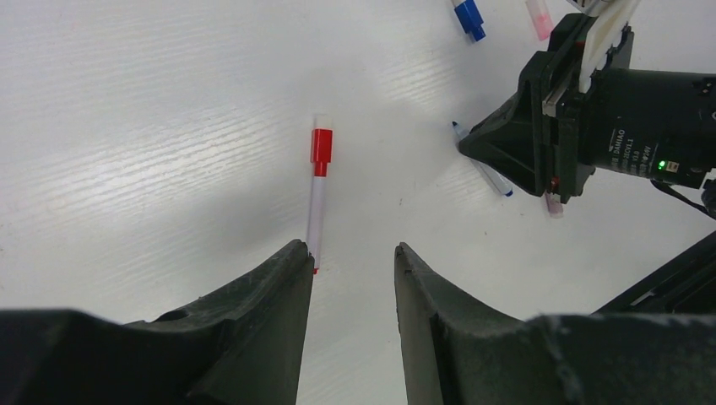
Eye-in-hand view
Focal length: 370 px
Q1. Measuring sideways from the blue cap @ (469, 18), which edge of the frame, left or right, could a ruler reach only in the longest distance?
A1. Left.

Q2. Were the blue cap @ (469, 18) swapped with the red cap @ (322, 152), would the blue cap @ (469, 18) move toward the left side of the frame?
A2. Yes.

